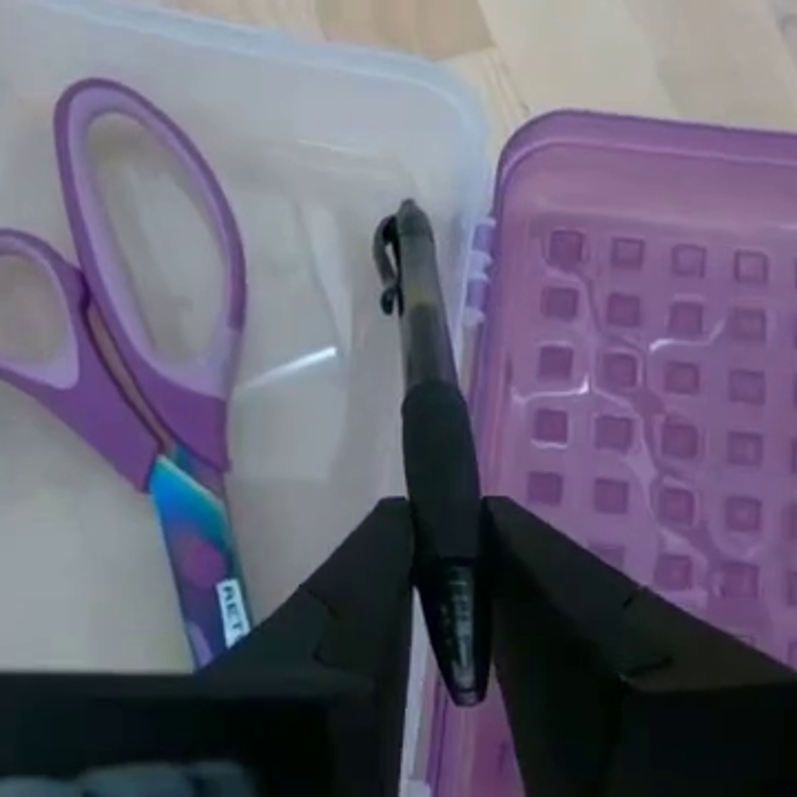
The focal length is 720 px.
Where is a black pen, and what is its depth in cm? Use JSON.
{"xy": [430, 499], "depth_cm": 10.0}
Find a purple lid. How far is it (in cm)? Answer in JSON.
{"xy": [747, 379], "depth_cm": 18.9}
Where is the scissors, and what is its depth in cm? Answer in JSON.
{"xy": [138, 379], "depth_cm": 17.1}
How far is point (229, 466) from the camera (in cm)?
17.4
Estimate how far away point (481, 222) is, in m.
0.17
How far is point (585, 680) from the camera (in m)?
0.06
